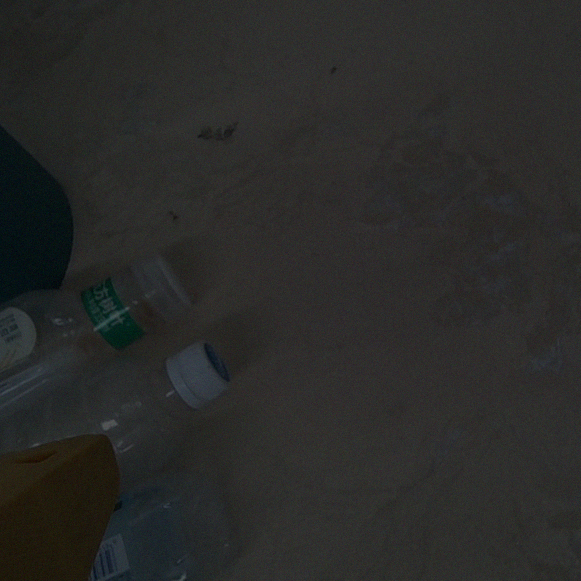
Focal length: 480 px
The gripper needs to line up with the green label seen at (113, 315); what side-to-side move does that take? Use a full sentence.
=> The horizontal offset in the image from the tool tip to the green label seen at (113, 315) is 135 millimeters to the left.
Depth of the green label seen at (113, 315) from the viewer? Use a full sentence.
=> In this image, the depth of the green label seen at (113, 315) is roughly 265 millimeters.
